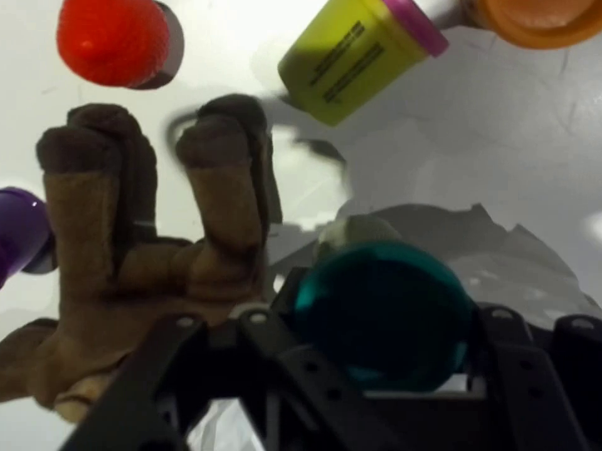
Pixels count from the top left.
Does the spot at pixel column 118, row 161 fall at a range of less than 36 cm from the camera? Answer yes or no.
yes
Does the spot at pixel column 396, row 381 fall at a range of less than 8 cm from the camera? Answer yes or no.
no
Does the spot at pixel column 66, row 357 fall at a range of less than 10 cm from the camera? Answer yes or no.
no
